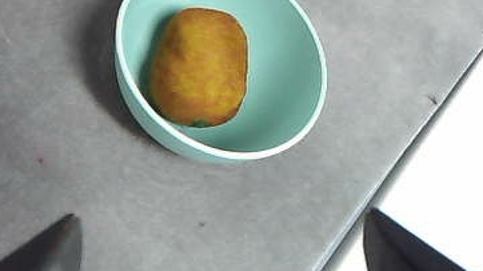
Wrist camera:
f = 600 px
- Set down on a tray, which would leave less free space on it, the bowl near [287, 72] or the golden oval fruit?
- The bowl
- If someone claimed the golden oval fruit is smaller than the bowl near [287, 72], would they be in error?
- No
